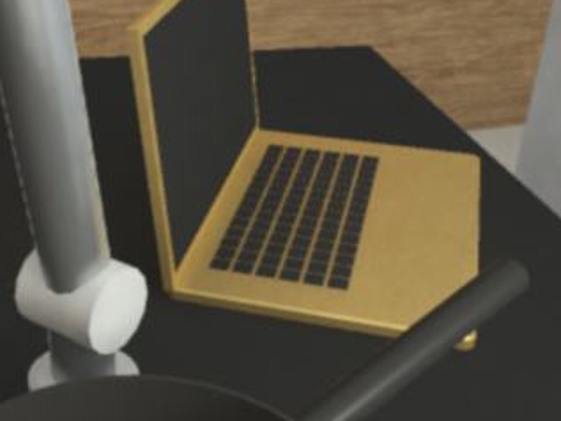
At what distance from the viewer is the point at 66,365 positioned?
575 mm

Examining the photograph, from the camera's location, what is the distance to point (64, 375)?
579mm

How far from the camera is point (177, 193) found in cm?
75.0

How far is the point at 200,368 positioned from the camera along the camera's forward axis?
67.3cm

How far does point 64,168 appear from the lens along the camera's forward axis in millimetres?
496

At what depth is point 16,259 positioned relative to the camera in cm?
78.5

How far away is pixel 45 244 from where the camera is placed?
527mm

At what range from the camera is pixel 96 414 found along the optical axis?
47.6 centimetres

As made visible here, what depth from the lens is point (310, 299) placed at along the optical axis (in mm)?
745
